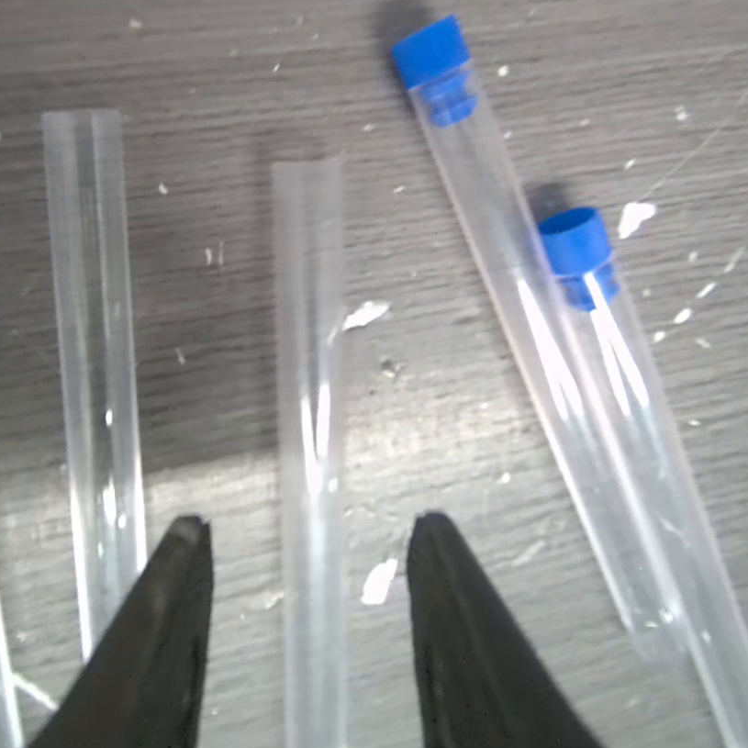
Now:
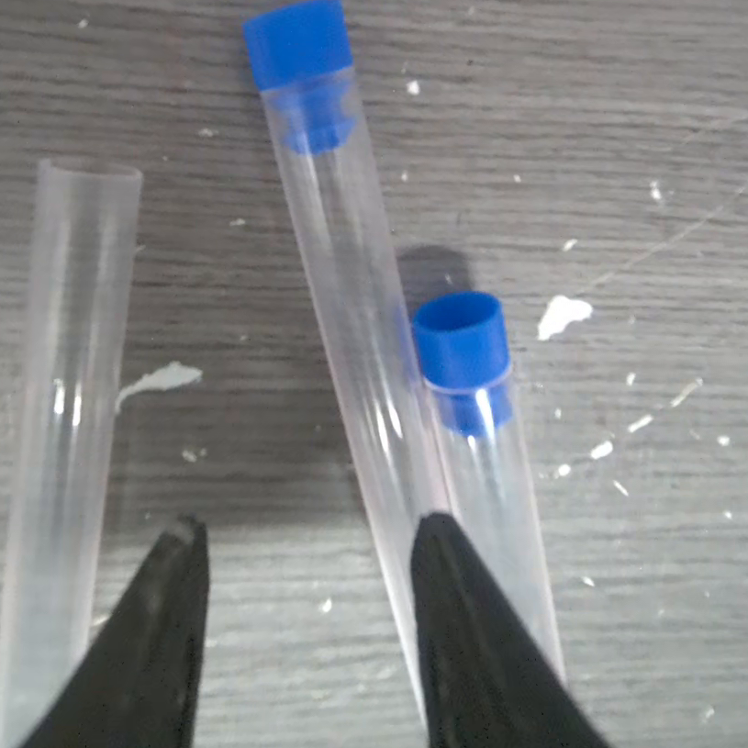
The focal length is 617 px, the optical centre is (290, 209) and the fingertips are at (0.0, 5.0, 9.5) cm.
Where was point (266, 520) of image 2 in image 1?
[450, 414]
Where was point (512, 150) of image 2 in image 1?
[577, 102]
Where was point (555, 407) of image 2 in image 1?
[643, 287]
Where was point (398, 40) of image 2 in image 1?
[487, 40]
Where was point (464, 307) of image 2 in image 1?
[570, 218]
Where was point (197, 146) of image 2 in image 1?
[363, 139]
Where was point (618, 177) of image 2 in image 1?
[653, 109]
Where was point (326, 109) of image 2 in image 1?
[458, 92]
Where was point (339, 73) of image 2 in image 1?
[462, 66]
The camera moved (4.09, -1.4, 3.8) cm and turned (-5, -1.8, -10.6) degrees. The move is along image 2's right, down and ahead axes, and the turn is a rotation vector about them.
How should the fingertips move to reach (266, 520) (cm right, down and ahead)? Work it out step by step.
Match in image 1: (450, 414)
Lens distortion: small
With the camera's turn undone = (450, 414) rotated by (5, 1.8, 10.6) degrees = (431, 384)
Disparity in x = 431 − 266 = 165 px
Pixels from centre = 431 − 290 = 141 px
Depth = (focal length × move right − pixels from centre × move ahead) / disparity = (617 × 4.09 − 141 × 3.8) / 165 = (2523.53 − 535.8) / 165 = 1987.73 / 165 = 12.0 cm
Right of the camera ≈ -0.5 cm
Down from the camera ≈ 5.7 cm
From the fingertips = (right, down, depth) − fingertips = (-0.5, 5.7, 12.0) − (0.0, 5.0, 9.5) = (-0.5, 0.7, 2.5) cm
Would the fingertips close on that exact spot? no
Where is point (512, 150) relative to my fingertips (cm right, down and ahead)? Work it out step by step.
Match in image 1: (577, 102)
Lens distortion: small
With the camera's turn undone = (577, 102) rotated by (5, 1.8, 10.6) degrees = (626, 102)
Disparity in x = 626 − 512 = 114 px
Pixels from centre = 626 − 290 = 336 px
Depth = (focal length × move right − pixels from centre × move ahead) / disparity = (617 × 4.09 − 336 × 3.8) / 114 = (2523.53 − 1276.8) / 114 = 1246.73 / 114 = 10.9 cm
Right of the camera = (x − centre x) × depth / focal length = (512 − 290) × 10.9 / 617 = 3.9 cm
Down from the camera = (y − centre y) × depth / focal length = (150 − 209) × 10.9 / 617 = -1.0 cm
From the fingertips = (right, down, depth) − fingertips = (3.9, -1.0, 10.9) − (0.0, 5.0, 9.5) = (3.9, -6.0, 1.4) cm
Would the fingertips close on that exact spot? no
